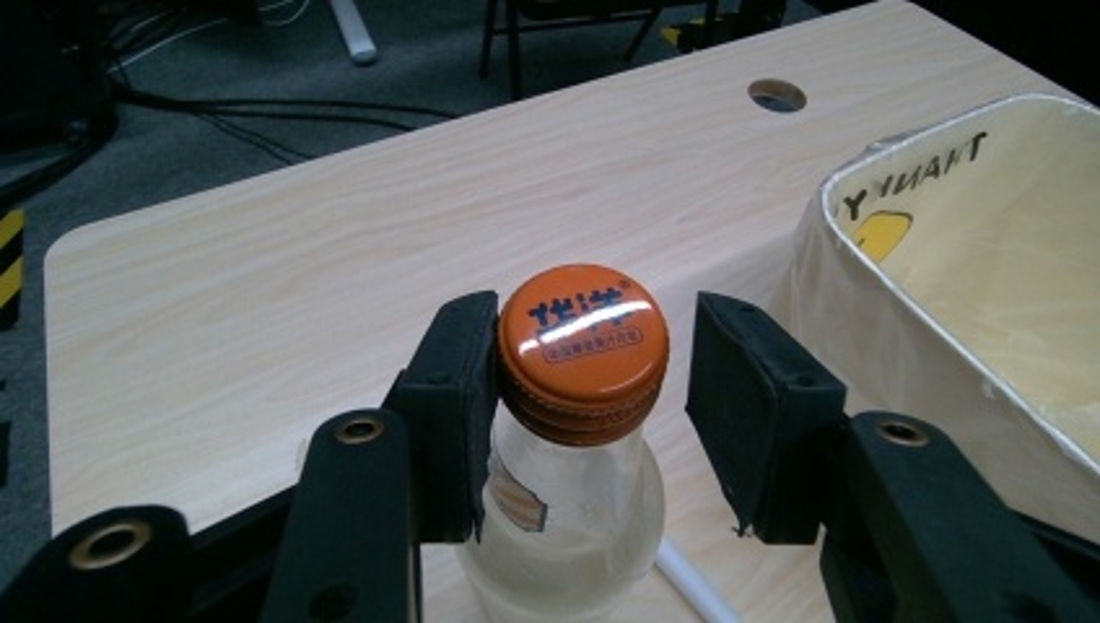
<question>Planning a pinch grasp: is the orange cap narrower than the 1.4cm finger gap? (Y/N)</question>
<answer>N.</answer>
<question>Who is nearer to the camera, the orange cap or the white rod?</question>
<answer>The orange cap.</answer>
